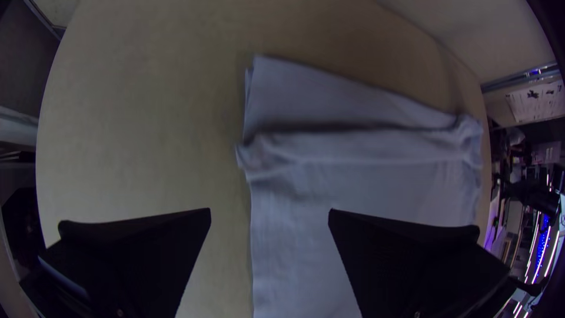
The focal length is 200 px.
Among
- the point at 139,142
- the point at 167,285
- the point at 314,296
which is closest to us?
the point at 167,285

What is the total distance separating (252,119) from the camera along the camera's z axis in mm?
215

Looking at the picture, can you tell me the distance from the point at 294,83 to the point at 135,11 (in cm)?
26.1

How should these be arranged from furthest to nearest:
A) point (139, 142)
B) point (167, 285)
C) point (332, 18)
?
point (332, 18), point (139, 142), point (167, 285)

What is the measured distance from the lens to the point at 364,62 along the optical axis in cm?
26.4

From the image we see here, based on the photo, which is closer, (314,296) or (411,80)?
(314,296)

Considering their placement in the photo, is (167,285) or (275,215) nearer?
(167,285)

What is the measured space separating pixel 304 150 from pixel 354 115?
0.286 feet

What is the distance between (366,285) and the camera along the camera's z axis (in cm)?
6.6

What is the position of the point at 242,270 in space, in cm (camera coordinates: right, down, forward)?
(-3.0, 12.1, 20.1)

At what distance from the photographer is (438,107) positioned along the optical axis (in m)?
0.313

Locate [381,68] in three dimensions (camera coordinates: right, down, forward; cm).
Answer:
(18.2, -15.2, 27.2)

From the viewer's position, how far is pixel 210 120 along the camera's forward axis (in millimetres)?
206

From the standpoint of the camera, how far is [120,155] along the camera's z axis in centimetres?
18.1

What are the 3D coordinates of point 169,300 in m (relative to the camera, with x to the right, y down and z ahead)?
(-0.041, 0.057, 0.061)

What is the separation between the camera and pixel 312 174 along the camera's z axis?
226mm

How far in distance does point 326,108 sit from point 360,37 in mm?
168

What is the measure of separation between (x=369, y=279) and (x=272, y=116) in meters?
0.186

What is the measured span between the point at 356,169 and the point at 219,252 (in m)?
0.191

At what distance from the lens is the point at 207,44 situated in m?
0.209

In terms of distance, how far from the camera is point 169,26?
7.77 inches

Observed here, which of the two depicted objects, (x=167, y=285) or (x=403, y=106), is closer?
(x=167, y=285)

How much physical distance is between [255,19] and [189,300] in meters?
0.366
